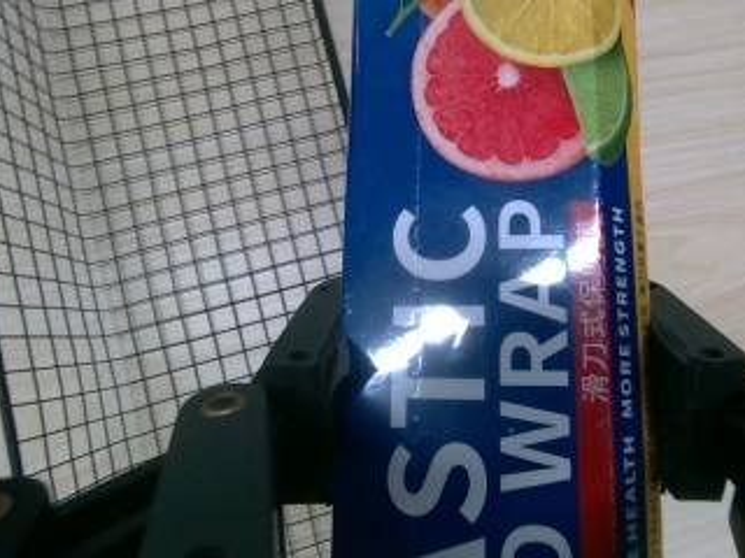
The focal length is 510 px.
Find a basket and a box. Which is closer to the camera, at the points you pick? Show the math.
Basket: pixel (145, 119), depth: about 26.6 cm
Box: pixel (494, 447), depth: about 6.7 cm
Comparison: 6.7 < 26.6
Closer to the camera: box
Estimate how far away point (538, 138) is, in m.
0.073
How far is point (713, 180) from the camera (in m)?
0.292
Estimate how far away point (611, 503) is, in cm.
6.6
